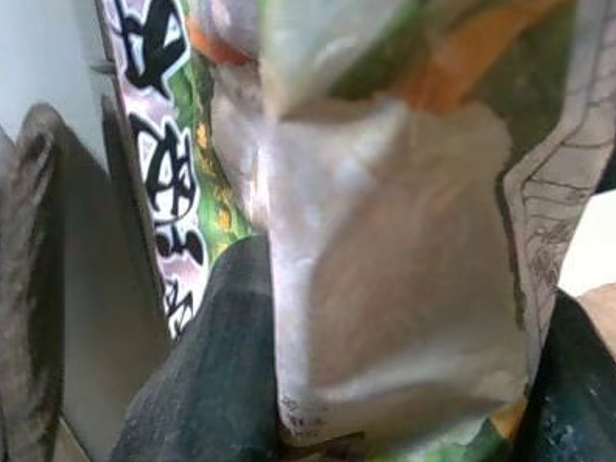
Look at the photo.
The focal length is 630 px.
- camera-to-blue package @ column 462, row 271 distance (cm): Not found
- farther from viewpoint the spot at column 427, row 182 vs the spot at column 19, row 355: spot at column 19, row 355
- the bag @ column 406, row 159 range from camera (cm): 5.8
